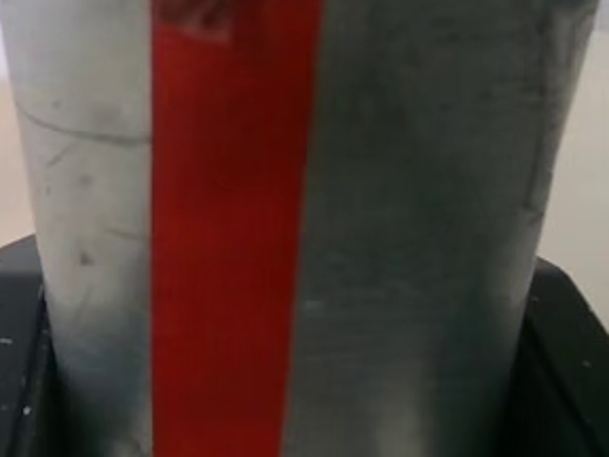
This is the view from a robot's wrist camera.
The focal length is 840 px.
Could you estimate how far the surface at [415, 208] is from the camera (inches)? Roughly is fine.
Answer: 2
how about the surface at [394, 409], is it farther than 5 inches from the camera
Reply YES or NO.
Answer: NO
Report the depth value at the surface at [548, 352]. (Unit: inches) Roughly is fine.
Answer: 3
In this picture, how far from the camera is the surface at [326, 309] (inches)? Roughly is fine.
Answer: 2
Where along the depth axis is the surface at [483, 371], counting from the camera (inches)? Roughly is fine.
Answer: 3
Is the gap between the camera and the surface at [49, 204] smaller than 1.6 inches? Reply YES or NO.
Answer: NO
